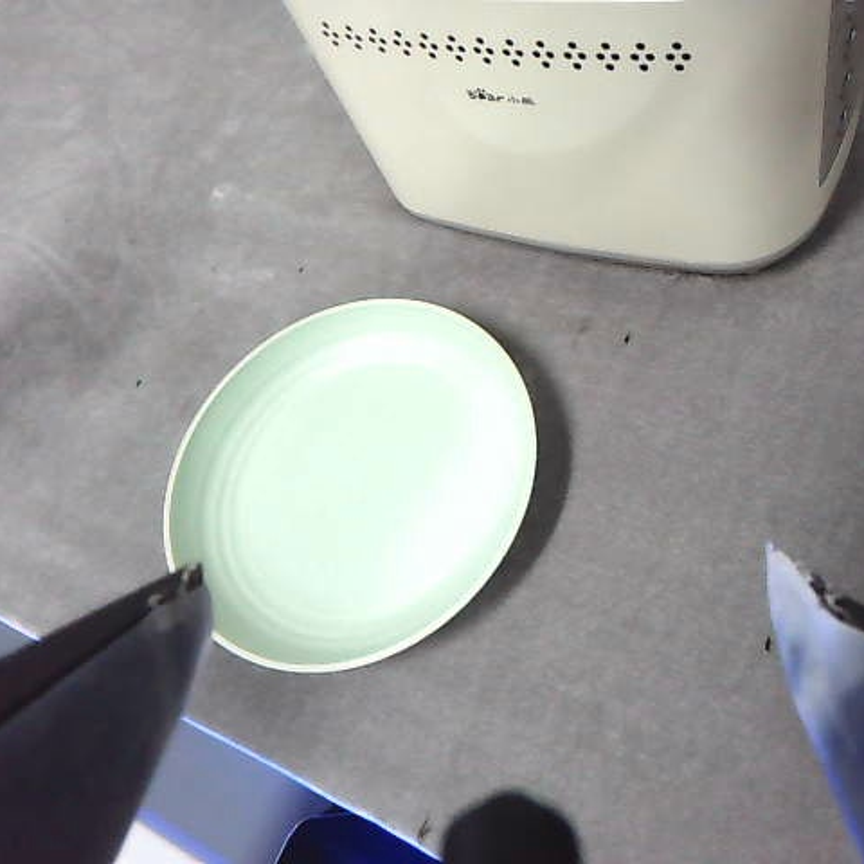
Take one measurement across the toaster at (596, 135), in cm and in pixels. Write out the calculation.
Physical span ≈ 23.9 cm
Edges: (360, 135), (852, 135)
Apparent span = 852 - 360 = 492 px
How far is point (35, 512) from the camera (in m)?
0.47
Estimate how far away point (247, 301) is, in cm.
50.1
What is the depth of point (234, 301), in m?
0.50
